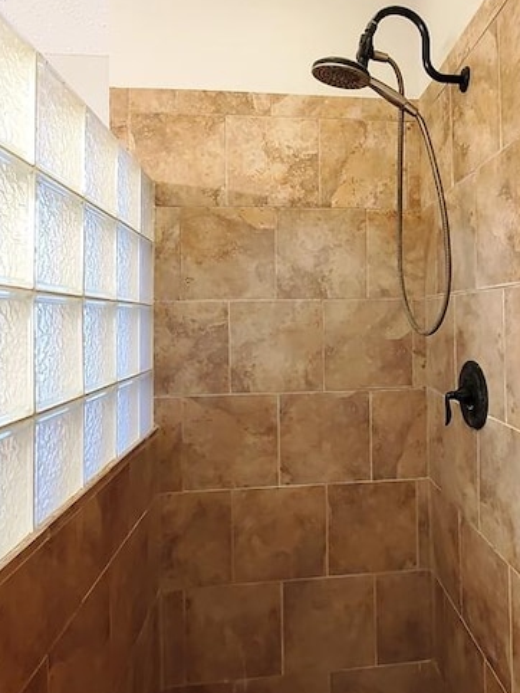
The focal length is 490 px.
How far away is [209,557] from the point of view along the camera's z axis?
1.61 meters

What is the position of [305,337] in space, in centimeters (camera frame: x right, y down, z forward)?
(16, -4, 156)

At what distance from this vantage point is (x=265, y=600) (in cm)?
161

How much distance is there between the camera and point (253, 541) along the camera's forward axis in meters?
1.60

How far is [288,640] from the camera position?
63.4 inches

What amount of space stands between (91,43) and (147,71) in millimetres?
471

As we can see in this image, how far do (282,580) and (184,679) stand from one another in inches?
16.3

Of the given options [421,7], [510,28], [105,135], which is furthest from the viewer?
[421,7]

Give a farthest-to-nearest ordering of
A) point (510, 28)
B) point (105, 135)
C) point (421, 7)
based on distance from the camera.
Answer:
point (421, 7)
point (105, 135)
point (510, 28)

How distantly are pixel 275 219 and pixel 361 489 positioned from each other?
0.91 metres

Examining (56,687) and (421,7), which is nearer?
(56,687)

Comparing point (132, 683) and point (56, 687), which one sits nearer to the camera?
point (56, 687)

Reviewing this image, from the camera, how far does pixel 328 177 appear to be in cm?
152

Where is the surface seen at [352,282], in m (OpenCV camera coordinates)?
(0.32, -0.21, 1.54)

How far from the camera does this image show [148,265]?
5.05ft

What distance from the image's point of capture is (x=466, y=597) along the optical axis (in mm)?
1252

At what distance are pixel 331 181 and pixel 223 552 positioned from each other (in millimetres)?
1225

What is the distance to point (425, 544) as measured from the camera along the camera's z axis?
156 centimetres

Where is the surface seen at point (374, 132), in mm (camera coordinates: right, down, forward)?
(384, -703, 1507)

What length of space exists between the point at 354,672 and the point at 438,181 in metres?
1.54

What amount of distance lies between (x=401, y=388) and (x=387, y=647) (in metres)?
0.83

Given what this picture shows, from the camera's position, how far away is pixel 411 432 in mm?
1560

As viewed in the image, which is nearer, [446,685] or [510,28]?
[510,28]
